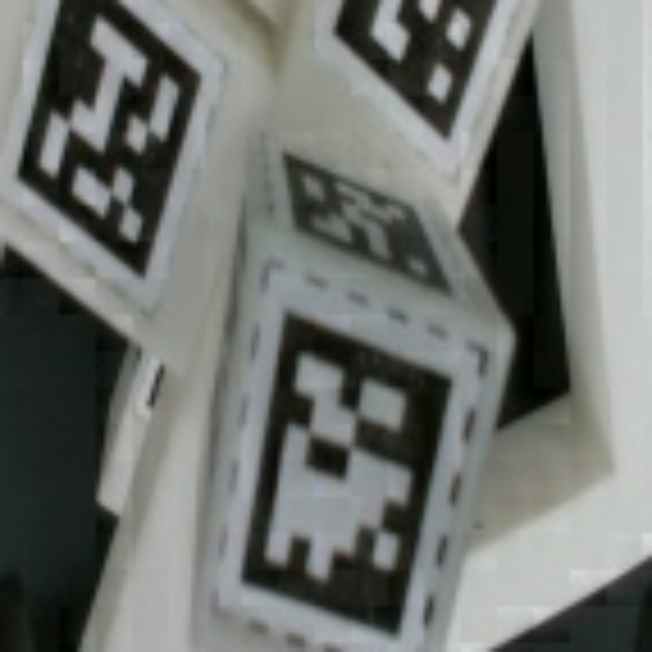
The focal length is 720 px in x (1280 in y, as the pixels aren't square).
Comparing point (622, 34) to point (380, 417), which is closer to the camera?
point (380, 417)

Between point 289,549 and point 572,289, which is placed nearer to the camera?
point 289,549

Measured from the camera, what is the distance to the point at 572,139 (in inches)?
7.60

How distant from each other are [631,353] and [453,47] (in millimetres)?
119

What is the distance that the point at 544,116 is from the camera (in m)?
0.211

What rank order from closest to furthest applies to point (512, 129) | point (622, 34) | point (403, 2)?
1. point (403, 2)
2. point (622, 34)
3. point (512, 129)

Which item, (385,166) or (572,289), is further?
(572,289)

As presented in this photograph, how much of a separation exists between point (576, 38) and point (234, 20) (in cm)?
10.7

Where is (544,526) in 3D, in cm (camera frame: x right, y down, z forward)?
(6.2, 3.2, 21.0)

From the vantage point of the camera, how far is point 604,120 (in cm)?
18.4

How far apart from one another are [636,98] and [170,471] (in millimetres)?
132

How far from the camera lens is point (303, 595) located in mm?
86

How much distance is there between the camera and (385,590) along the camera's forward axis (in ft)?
0.285

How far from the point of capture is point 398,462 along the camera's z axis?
3.28 inches

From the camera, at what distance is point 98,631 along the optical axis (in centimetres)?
12.8

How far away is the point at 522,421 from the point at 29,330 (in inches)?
6.03

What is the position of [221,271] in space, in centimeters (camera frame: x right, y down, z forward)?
(-1.6, -0.5, 10.7)

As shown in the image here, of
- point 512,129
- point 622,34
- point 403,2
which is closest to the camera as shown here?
point 403,2

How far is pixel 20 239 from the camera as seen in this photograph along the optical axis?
10.3 centimetres

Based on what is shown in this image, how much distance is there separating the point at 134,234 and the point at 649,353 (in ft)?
0.498

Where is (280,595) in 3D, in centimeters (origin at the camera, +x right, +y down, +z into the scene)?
(-0.5, 1.8, 8.5)

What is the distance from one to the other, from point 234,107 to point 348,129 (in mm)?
17

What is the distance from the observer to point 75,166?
102 mm
